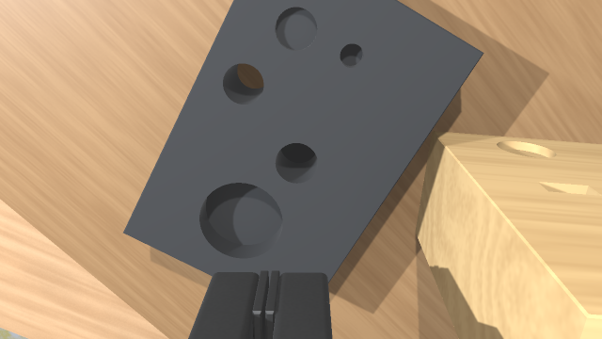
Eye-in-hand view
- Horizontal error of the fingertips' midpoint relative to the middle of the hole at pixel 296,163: 0.02 m
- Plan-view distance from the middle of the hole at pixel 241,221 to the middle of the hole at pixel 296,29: 0.08 m
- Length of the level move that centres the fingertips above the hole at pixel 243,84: 0.05 m
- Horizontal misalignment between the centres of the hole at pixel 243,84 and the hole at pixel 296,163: 0.04 m
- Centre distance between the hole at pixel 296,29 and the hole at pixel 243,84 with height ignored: 0.03 m
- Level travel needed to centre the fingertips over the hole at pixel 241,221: 0.02 m
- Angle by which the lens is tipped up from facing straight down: 20 deg
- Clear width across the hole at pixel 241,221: 0.03 m
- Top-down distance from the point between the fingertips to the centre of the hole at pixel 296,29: 0.07 m
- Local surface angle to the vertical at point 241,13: 90 deg
